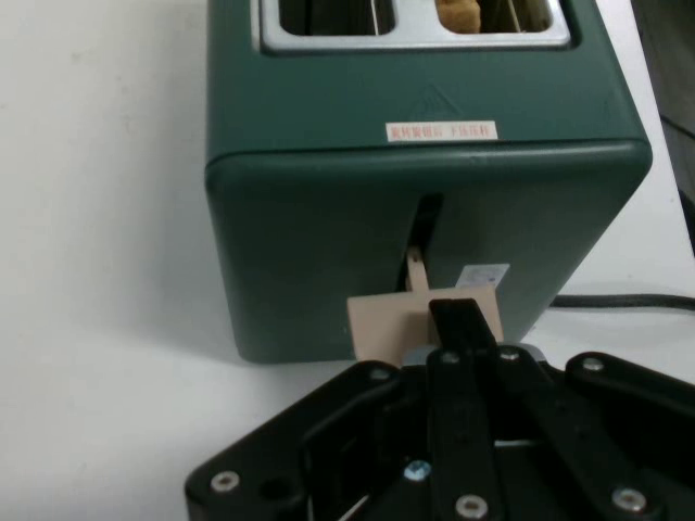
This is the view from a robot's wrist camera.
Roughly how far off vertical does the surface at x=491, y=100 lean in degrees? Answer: 90 deg.
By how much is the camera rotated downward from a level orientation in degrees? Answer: 62 deg.
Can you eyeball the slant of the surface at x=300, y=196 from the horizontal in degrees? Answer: 81 deg.
